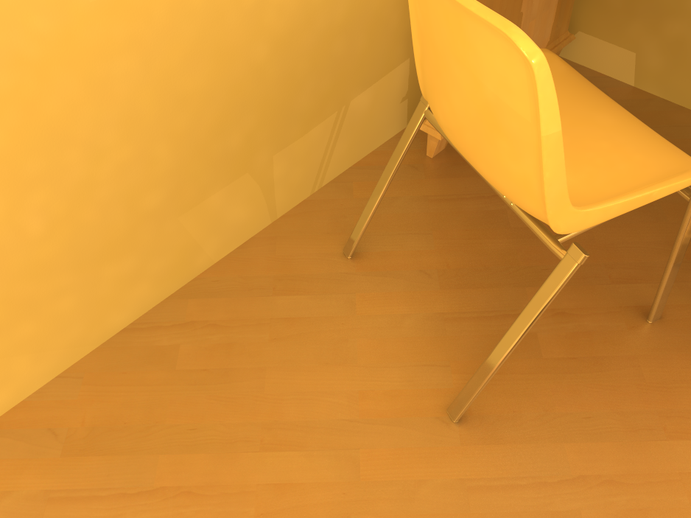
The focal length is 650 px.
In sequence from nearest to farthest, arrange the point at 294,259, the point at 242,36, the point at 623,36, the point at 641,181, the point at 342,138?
the point at 641,181 < the point at 242,36 < the point at 294,259 < the point at 342,138 < the point at 623,36

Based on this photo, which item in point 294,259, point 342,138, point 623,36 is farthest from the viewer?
point 623,36

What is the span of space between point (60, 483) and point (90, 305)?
0.36m

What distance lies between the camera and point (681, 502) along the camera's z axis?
1201 millimetres

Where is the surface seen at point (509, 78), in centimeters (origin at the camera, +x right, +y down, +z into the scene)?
(23, -25, 92)

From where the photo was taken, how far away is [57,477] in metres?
1.29

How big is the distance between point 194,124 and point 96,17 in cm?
31

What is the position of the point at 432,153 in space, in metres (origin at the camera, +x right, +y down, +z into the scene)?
(0.24, -0.30, 1.85)

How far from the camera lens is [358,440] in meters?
1.31

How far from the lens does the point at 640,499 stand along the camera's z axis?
1.21 metres

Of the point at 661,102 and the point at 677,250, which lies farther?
the point at 661,102

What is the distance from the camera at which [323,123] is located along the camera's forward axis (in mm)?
1656

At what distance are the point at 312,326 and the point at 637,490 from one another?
0.73 m

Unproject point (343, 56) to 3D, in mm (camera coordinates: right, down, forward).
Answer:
(-5, -492, 1578)

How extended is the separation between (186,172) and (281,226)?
365 millimetres

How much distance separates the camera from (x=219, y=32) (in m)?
1.27

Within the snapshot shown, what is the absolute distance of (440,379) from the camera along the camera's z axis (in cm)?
139

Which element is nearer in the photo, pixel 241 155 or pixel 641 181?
pixel 641 181

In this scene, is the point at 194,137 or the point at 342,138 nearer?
the point at 194,137

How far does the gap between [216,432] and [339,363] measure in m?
0.29

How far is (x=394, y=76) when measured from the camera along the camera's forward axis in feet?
5.83

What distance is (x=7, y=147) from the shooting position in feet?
3.55

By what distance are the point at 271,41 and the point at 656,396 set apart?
1.09 meters
